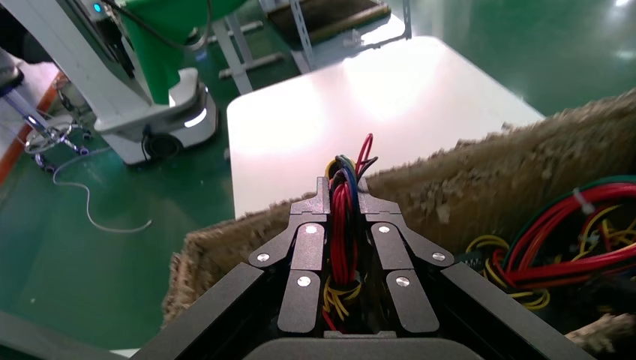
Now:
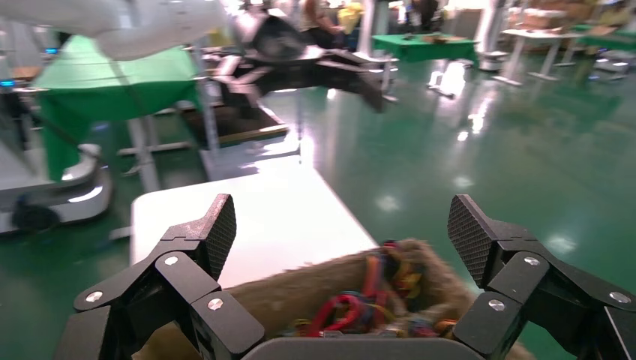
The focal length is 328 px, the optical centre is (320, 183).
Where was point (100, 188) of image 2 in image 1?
[206, 110]
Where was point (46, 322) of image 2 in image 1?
[187, 234]
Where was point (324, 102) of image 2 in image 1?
out of view
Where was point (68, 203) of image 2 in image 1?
[184, 128]
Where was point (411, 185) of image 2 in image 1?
[564, 56]
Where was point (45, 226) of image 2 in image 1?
[171, 151]
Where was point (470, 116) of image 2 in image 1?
out of view
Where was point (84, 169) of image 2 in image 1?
[189, 92]
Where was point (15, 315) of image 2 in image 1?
[165, 228]
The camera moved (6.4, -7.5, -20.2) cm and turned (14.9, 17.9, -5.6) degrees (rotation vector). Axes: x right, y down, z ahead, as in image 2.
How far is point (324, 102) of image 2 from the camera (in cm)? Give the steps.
Match in image 1: out of view, so can't triangulate
Estimated depth: about 357.0 cm
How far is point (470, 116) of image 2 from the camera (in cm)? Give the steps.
Match in image 1: out of view, so can't triangulate
Estimated depth: about 321.1 cm
